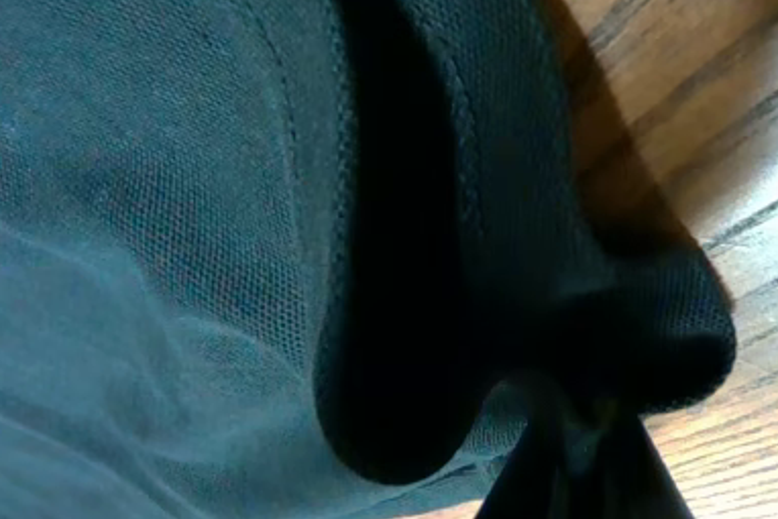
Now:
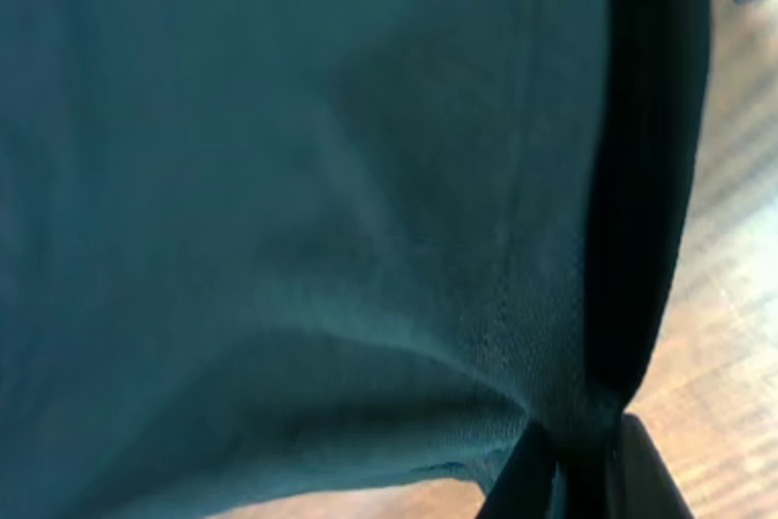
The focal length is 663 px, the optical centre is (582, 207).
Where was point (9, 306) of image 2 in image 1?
out of view
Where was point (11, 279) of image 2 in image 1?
out of view
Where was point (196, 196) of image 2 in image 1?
out of view
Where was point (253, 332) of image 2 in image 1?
out of view
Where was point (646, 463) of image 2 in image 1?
on the gripper
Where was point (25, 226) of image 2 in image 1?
out of view
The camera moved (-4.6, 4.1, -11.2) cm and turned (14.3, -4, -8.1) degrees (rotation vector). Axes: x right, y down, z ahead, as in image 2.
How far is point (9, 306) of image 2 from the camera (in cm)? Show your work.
In image 1: out of view, so can't triangulate
Depth ≈ 36.7 cm
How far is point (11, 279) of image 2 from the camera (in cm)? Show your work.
In image 1: out of view, so can't triangulate
Depth ≈ 36.0 cm
